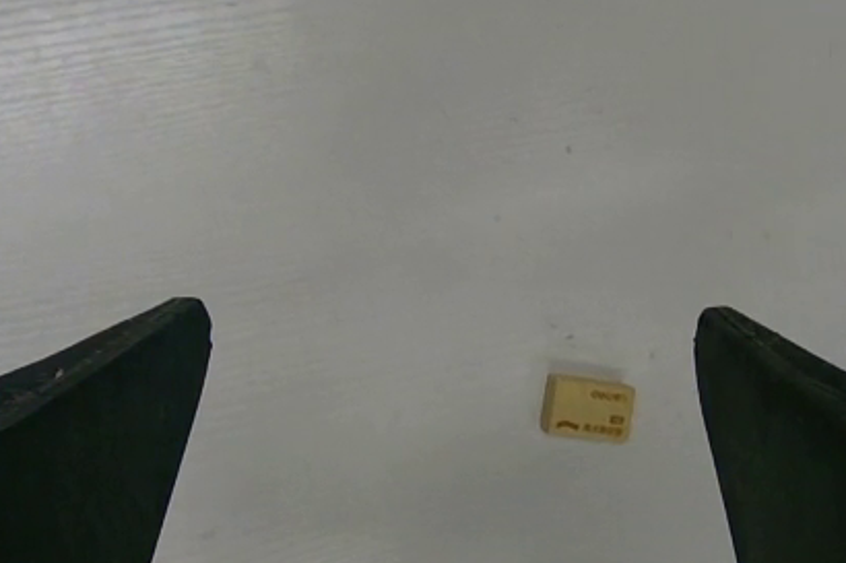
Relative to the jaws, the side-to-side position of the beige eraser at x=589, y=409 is 5 cm right.
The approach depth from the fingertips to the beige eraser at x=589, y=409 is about 6 cm.
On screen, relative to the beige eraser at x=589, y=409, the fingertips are higher.
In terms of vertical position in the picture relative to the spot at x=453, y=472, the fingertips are further up.
